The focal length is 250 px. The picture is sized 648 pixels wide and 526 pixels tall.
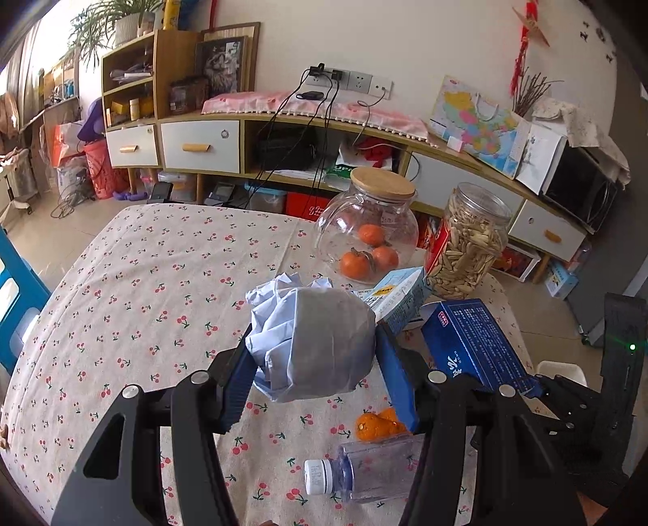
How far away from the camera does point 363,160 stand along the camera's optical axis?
80.8 cm

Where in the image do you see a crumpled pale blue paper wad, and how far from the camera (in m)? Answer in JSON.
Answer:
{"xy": [320, 336], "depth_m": 0.096}

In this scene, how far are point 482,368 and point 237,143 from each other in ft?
2.89

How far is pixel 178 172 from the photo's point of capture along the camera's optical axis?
873 mm

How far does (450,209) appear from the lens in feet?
0.91

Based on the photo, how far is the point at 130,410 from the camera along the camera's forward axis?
0.05 meters

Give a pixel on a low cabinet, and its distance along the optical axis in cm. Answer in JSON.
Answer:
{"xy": [203, 146], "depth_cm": 75.8}

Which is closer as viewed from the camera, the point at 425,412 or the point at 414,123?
the point at 425,412

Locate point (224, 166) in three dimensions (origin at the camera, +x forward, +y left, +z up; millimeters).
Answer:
(812, 343, 371)

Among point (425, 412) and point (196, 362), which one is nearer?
point (425, 412)

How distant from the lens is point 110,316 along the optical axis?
0.753ft

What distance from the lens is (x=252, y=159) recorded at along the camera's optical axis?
82.3 centimetres

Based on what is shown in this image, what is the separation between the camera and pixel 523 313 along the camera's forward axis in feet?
2.51

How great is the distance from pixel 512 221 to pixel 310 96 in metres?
0.87

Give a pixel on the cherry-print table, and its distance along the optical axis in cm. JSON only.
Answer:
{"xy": [142, 291], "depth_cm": 26.7}

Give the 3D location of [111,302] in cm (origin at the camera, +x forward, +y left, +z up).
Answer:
(24.4, 27.4, -4.6)

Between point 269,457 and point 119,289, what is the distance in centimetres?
28.2

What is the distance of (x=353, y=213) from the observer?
29.4 cm

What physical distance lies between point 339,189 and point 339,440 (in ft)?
2.36

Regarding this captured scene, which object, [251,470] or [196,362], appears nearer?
[251,470]
